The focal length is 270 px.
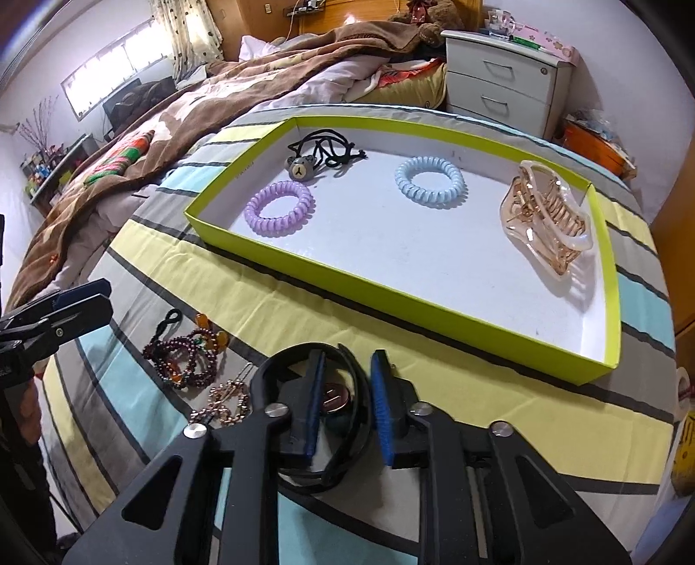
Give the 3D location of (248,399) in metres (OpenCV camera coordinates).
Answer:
(-0.050, 0.056, 0.124)

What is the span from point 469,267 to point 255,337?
0.423 feet

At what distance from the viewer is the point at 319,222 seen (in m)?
0.177

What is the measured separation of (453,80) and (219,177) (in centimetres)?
94.1

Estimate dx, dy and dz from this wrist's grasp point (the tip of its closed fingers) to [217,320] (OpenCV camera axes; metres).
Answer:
(-0.081, -0.019, 0.024)

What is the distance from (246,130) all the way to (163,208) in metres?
0.165

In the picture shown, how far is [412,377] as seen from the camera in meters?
0.120

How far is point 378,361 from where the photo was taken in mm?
109

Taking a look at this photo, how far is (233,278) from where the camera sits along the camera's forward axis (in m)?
0.168

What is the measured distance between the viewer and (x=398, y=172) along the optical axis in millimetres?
182

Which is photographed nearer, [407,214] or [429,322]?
[429,322]

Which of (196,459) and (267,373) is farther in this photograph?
(267,373)

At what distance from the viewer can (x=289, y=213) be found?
0.570ft

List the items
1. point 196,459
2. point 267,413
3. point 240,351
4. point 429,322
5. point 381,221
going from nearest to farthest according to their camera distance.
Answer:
point 196,459 < point 267,413 < point 429,322 < point 240,351 < point 381,221

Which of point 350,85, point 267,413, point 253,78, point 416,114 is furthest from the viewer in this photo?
point 253,78

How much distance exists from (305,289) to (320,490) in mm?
109

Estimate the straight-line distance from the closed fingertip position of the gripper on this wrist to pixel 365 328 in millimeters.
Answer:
21

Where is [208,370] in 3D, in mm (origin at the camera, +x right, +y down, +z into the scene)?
(-77, 44, 132)

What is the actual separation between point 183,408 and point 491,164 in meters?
0.275

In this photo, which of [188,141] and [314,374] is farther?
[188,141]

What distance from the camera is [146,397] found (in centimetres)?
13.1

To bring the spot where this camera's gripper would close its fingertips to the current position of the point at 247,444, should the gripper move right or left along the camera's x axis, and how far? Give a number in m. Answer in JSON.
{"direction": "left", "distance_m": 0.028}

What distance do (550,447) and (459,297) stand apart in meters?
0.098

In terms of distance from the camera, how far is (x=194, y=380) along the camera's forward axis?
131 mm

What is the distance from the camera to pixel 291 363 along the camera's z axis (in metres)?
0.131

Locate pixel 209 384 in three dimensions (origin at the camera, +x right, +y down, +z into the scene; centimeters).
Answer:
(-7.7, 5.3, 13.2)

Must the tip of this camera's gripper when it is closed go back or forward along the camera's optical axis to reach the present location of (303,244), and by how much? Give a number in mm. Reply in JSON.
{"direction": "forward", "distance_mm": 39}
